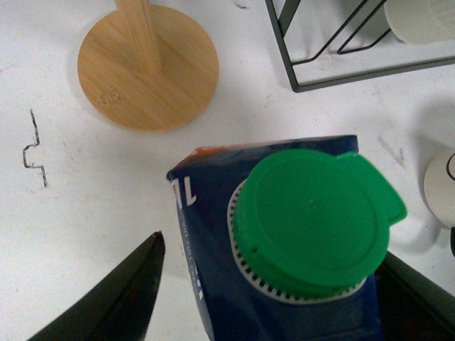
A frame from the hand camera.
A vertical line starts at the photo's centre and slides sideways. To cross the wooden mug tree before reaching a side edge, which way should it slide, right or left?

left

Which is nearer to bumping into the top border of the picture: the green cap located at [315, 213] or the wooden mug tree?

the wooden mug tree

Which way do you tap the green cap located at [315, 213], right or left in this view, to open the gap between it and the wooden mug tree?

right

Which of the green cap located at [315, 213] or the wooden mug tree has the larger y coordinate if y increases upward in the image?

the wooden mug tree

Moving straight at a fixed speed, which of the wooden mug tree or the green cap located at [315, 213] would take the camera more seconds to touch?

the wooden mug tree

